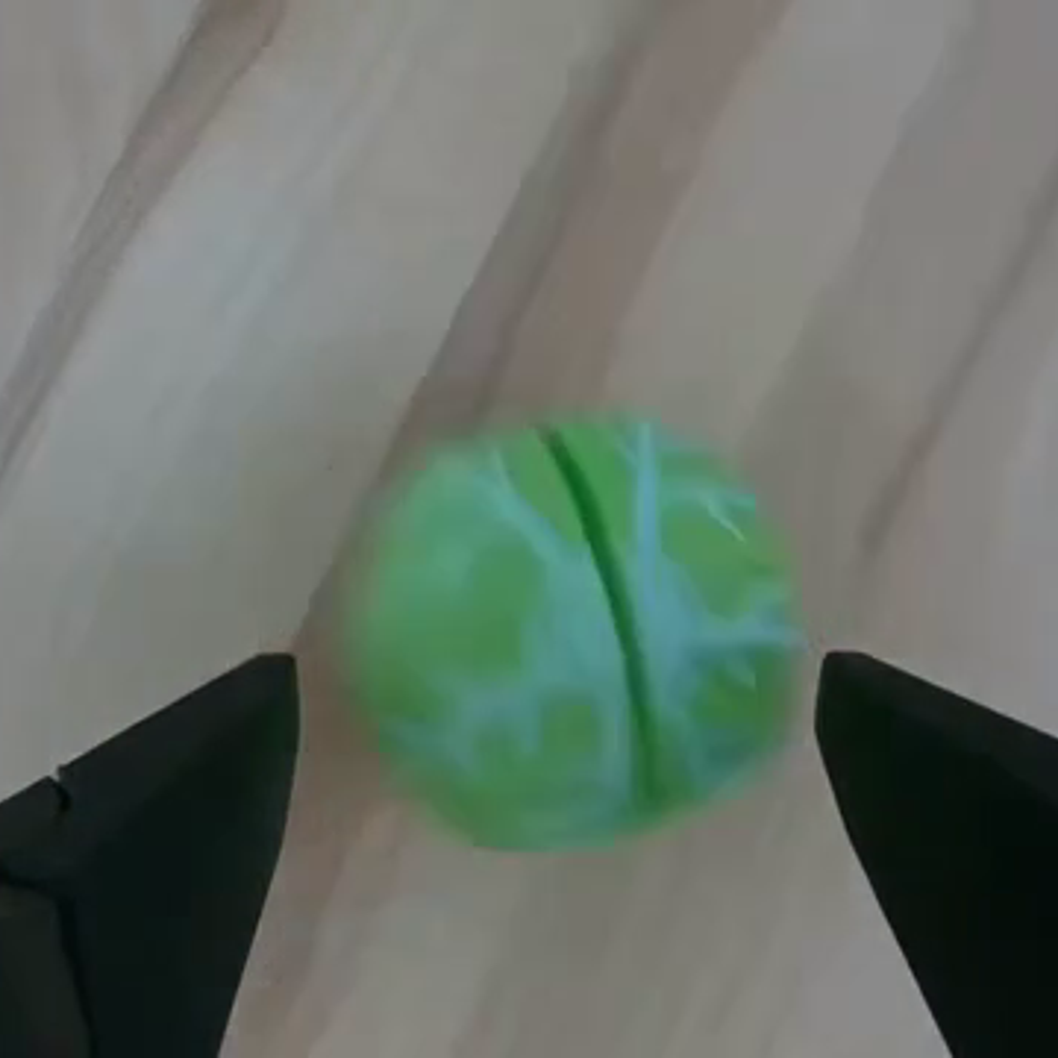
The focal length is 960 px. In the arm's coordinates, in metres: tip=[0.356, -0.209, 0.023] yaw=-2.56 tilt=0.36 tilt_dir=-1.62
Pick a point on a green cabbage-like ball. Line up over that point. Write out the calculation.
Green cabbage-like ball: pixel (568, 624)
Going straight down, the gripper lands at: (568, 703)
Gap right in the image ≈ -0.005 m
Gap up in the image ≈ 0.011 m
Image right, in the arm's axes = (cos(yaw), sin(yaw)) = (cos(-2.56), sin(-2.56)) = (-0.836, -0.549)
Image up, in the arm's axes = (-sin(yaw), cos(yaw)) = (0.549, -0.836)
Move = gap right · image right + gap up · image up = -0.005 · (-0.836, -0.549) + 0.011 · (0.549, -0.836) = (0.010, -0.006) m
New position = tip + move = (0.356, -0.209) + (0.010, -0.006) = (0.366, -0.215) m
Length of the move = √(0.010² + (-0.006)²) = 0.012 m
Already lined up (within 0.02 m)? 0.012 < 0.02, so yes
